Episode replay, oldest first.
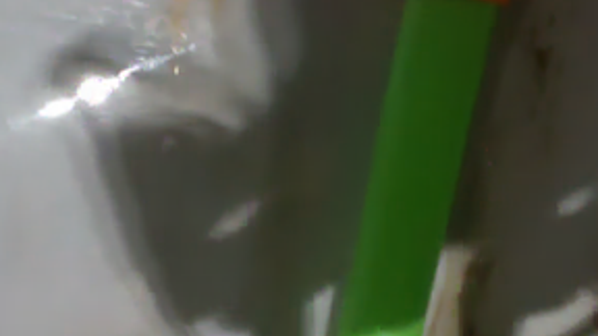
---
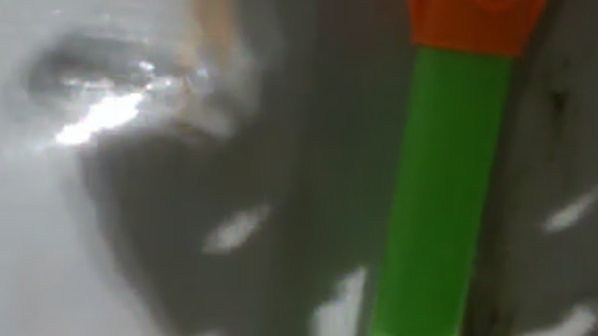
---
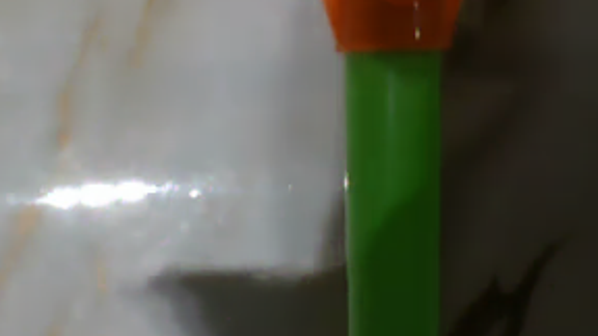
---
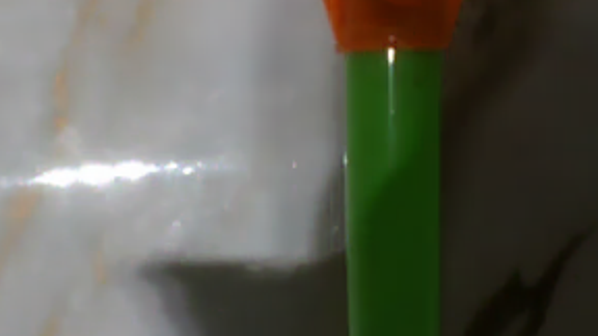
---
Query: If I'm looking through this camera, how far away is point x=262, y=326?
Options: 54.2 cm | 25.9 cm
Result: 25.9 cm
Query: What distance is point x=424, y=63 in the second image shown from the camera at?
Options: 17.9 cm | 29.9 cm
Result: 17.9 cm
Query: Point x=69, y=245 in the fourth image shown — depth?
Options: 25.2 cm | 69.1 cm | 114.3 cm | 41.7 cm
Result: 25.2 cm
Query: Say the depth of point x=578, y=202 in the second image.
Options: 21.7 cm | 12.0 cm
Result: 21.7 cm
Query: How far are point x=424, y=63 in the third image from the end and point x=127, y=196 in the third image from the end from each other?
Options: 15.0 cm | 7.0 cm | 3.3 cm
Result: 7.0 cm
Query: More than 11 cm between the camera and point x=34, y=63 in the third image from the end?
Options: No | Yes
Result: Yes
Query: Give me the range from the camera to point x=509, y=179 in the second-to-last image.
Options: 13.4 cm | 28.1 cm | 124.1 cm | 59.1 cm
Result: 28.1 cm
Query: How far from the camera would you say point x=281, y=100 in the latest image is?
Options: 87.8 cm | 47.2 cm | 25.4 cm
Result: 25.4 cm
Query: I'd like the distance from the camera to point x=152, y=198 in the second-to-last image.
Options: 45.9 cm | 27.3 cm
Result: 27.3 cm
